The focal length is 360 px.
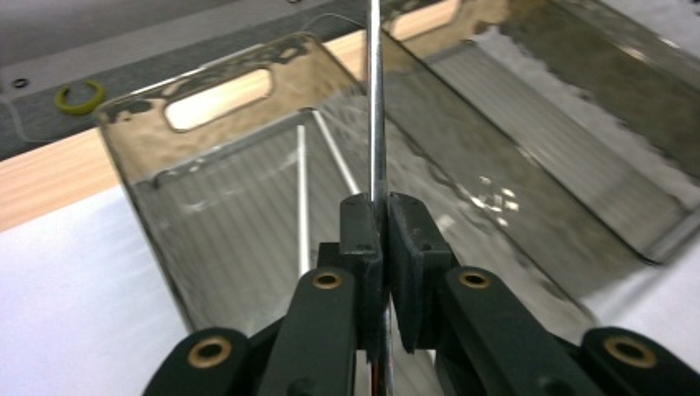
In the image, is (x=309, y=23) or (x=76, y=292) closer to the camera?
(x=76, y=292)

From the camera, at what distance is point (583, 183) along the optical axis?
295mm

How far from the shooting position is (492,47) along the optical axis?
37.6 centimetres

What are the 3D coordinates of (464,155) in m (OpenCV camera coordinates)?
(0.083, -0.031, 0.258)

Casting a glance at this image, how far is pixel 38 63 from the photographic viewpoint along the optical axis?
4.653 feet

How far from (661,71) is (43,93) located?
1774 mm

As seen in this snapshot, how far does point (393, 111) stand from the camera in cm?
31.3

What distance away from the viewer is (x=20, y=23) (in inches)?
60.07

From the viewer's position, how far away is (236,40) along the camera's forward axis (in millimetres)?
1536

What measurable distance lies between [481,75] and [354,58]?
0.432 feet

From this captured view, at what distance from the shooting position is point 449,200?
278 millimetres

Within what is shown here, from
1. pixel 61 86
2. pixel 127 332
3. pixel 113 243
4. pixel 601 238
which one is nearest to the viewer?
pixel 601 238

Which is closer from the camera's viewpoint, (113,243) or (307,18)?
(113,243)

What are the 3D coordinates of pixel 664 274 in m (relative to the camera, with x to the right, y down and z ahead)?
(0.227, 0.055, 0.256)

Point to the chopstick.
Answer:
[375, 99]

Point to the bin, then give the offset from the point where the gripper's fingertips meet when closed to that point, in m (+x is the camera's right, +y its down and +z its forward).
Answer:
(149,137), offset (-0.157, -0.052, 0.148)

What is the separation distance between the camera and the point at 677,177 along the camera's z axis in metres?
0.28

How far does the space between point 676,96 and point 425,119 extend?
0.18 m

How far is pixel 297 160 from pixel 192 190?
8.5 cm
